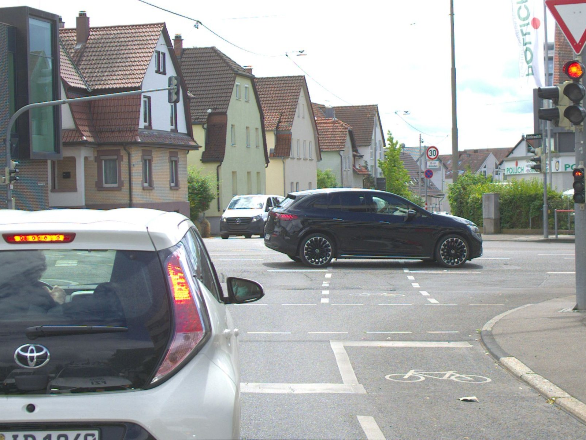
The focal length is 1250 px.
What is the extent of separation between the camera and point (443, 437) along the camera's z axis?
27.3 ft

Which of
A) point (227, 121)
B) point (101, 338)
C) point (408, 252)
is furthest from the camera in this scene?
point (227, 121)

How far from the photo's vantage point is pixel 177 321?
4.89m

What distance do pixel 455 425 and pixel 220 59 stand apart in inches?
2807

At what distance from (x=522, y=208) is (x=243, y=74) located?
32.9 m

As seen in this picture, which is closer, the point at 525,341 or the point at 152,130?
the point at 525,341

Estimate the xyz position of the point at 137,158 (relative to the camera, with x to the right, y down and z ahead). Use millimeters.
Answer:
(-7703, -2995, 62028)

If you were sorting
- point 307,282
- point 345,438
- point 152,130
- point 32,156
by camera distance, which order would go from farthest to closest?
point 152,130 > point 32,156 > point 307,282 > point 345,438

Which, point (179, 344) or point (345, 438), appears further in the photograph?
point (345, 438)

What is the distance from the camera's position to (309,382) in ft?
34.8

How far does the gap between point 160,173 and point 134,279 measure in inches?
2345

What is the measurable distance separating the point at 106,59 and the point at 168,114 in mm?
4212

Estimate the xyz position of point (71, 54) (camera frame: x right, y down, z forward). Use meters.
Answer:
(-11.28, -8.38, 63.74)

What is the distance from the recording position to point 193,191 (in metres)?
68.6

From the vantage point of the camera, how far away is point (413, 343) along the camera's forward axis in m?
13.7

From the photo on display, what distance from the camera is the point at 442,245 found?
89.8 ft

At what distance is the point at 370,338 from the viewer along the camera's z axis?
1393 cm

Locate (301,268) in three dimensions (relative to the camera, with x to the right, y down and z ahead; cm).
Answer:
(18, 101, 2637)

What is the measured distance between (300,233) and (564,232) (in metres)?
21.0

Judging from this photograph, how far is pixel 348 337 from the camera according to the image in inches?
553

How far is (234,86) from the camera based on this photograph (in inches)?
3019

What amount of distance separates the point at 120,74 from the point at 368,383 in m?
54.1

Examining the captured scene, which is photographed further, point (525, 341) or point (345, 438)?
point (525, 341)
